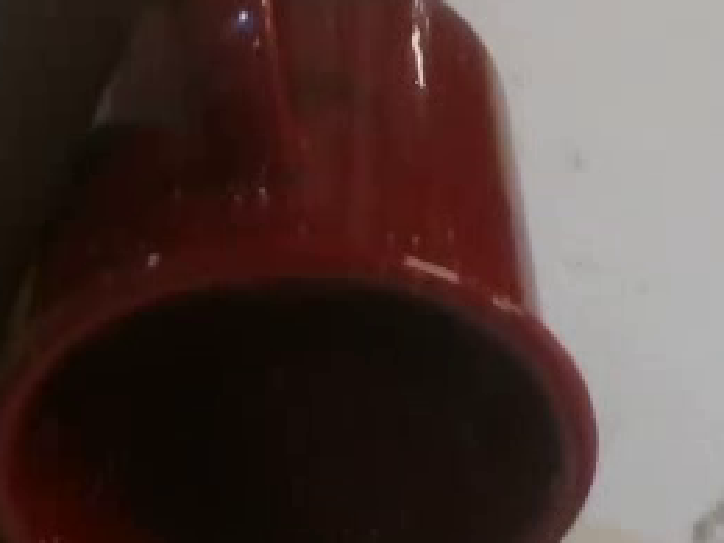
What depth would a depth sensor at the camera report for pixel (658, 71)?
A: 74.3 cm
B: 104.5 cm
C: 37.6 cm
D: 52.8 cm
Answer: D: 52.8 cm
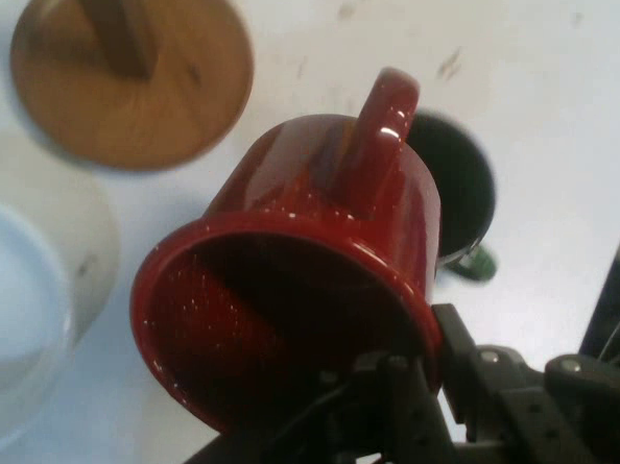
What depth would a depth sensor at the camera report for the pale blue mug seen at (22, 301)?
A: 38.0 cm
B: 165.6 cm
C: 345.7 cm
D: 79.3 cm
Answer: A: 38.0 cm
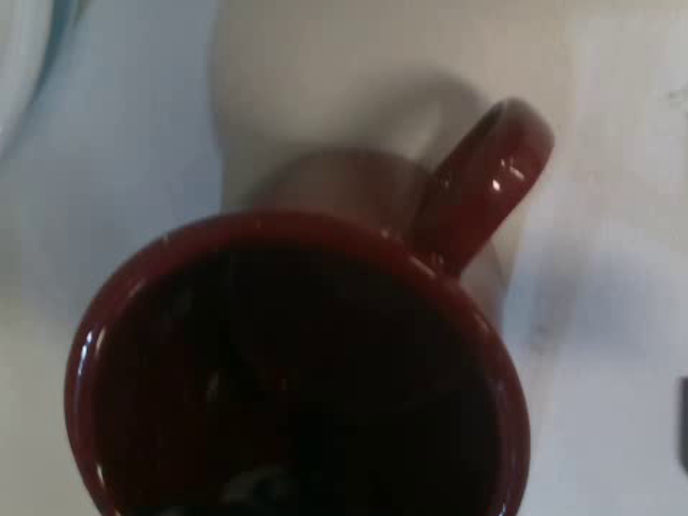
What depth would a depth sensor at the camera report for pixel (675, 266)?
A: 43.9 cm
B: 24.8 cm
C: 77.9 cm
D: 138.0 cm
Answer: B: 24.8 cm
